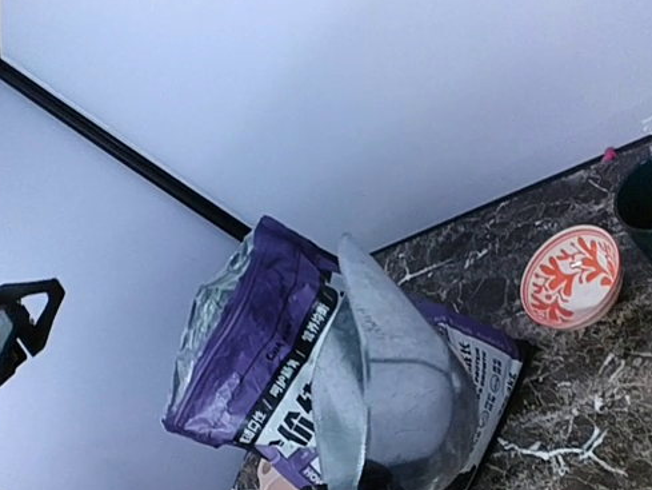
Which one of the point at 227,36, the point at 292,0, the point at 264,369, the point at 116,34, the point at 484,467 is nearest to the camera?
the point at 264,369

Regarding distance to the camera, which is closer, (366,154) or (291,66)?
(291,66)

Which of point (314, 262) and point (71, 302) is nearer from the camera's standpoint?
point (314, 262)

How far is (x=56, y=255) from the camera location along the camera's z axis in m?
0.818

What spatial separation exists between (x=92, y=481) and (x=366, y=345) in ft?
2.864

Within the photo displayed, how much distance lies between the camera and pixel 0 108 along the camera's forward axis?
816 mm

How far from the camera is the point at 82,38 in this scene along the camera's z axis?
722 mm

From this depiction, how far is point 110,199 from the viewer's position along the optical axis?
919 millimetres

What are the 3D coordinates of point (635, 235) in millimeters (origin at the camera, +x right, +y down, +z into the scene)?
(267, -12, 333)

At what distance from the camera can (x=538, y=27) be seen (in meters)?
0.452

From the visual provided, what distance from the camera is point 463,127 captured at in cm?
61.7

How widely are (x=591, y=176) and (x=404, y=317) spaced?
1.730ft

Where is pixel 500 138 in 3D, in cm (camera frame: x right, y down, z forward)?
(24.5, -15.3, 60.4)

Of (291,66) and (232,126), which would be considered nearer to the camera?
(291,66)

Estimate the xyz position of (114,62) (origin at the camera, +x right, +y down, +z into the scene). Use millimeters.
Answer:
(-398, -344, 752)

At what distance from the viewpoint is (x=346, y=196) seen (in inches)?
33.22

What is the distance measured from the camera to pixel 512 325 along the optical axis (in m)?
0.501

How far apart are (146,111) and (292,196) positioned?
34.5 centimetres

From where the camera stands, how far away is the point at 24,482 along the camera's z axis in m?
0.643

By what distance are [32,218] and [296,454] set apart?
77.5 cm

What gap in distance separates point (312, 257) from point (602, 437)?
0.301 m

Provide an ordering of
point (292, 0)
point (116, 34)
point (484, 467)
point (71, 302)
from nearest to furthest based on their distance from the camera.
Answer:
point (484, 467), point (292, 0), point (116, 34), point (71, 302)

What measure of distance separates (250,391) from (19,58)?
95.7cm
